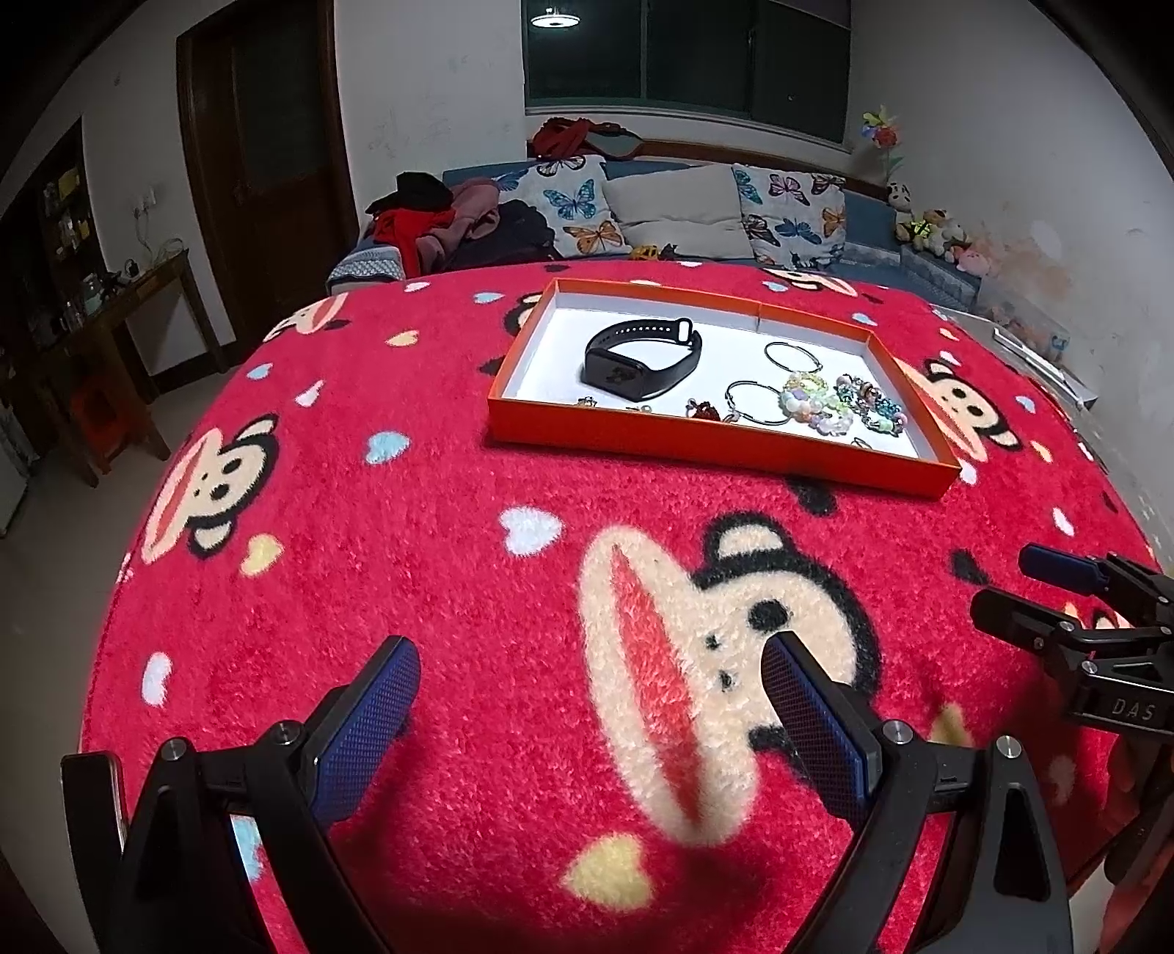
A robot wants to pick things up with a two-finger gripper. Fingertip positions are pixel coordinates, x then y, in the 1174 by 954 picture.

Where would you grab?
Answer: [[580, 364], [705, 370]]

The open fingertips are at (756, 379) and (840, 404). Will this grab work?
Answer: No

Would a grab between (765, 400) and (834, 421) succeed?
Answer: Yes

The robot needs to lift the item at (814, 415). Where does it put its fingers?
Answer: [[766, 393], [832, 412]]

